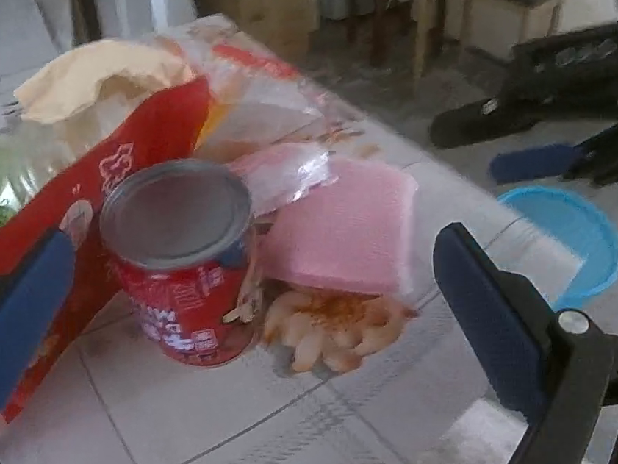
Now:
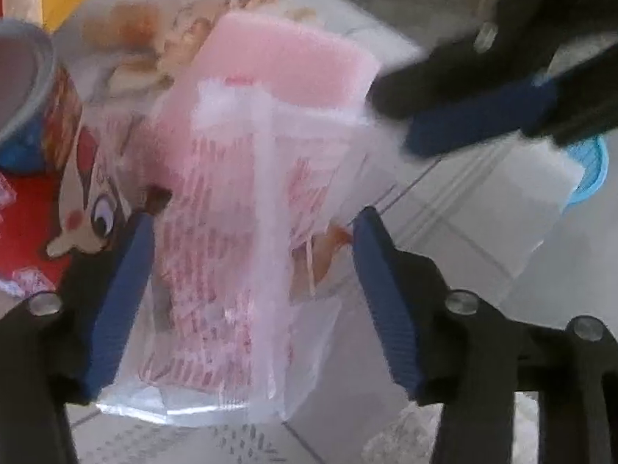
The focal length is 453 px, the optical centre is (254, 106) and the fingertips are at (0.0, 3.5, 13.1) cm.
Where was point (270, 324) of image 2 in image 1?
[360, 372]
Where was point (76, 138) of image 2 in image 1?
[255, 248]
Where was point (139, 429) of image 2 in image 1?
[274, 441]
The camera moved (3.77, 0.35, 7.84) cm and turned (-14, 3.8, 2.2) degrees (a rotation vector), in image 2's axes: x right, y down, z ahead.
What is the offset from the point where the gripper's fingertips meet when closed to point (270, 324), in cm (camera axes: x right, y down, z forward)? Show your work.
Match in image 1: (360, 372)
Lens distortion: too large to triangulate
Depth: about 13.4 cm
Right of the camera: about 0.5 cm
Down from the camera: about 7.0 cm
From the fingertips = (right, down, depth) - fingertips = (0.5, 7.0, 13.4) - (0.0, 3.5, 13.1) = (0.5, 3.5, 0.3) cm
Between the fingers? no
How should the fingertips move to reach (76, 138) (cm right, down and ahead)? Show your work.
Match in image 1: (255, 248)
Lens distortion: small
Corrected for the turn = (255, 248) rotated by (14, -3.8, -2.2) degrees = (229, 134)
Parallax in x = 229 - 76 = 153 px
Pixels from centre = 229 - 254 = -25 px
Depth = (focal length * move right - pixels from centre * move ahead) / parallax = (453 * 3.77 - (-25) * 7.84) / 153 = (1707.81 - (-196)) / 153 = 1903.81 / 153 = 12.4 cm
Right of the camera: about -5.2 cm
Down from the camera: about 0.9 cm
From the fingertips = (right, down, depth) - fingertips = (-5.2, 0.9, 12.4) - (0.0, 3.5, 13.1) = (-5.2, -2.6, -0.7) cm
Between the fingers? no
